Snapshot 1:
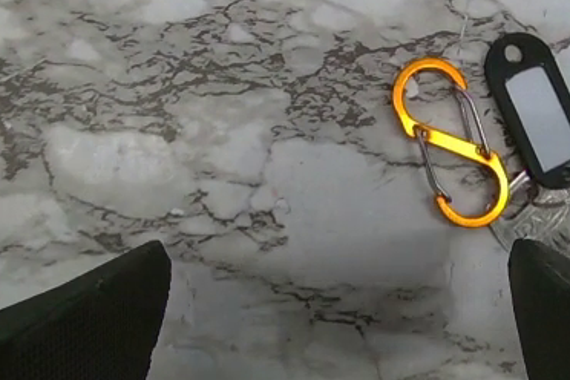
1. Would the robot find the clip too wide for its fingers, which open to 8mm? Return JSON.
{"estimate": true}
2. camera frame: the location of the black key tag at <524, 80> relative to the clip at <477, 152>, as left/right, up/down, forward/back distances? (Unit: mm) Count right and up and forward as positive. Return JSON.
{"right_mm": 15, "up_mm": 22, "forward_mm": 6}
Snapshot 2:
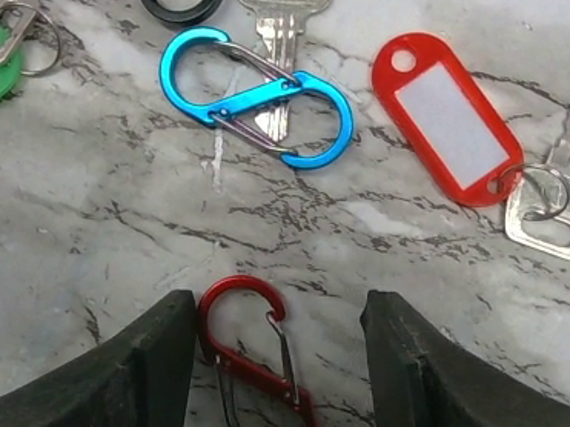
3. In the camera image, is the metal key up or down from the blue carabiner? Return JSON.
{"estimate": "down"}
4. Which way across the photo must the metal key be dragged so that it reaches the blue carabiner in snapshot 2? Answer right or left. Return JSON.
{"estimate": "left"}
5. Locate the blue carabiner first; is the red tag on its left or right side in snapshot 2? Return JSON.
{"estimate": "right"}
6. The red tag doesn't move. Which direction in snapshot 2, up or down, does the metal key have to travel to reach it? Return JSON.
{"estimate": "up"}
